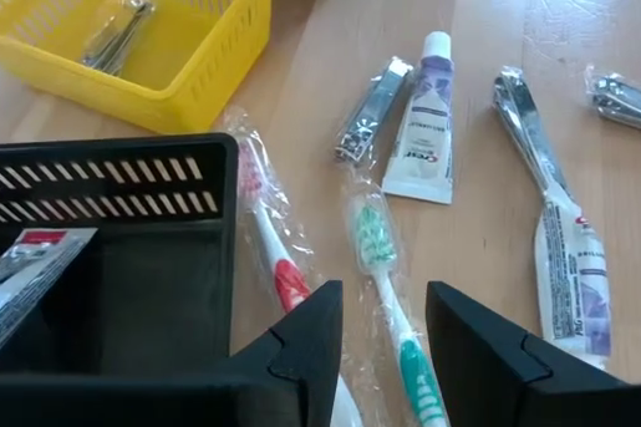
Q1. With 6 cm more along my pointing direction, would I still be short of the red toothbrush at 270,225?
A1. yes

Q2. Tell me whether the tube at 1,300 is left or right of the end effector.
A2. left

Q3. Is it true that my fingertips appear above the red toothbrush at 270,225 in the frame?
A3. no

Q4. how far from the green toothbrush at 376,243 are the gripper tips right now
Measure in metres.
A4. approx. 0.077 m

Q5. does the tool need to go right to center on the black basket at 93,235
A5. no

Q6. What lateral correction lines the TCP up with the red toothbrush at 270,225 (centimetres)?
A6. left: 4.8 cm

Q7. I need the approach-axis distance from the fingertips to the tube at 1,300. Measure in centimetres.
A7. approx. 3.7 cm

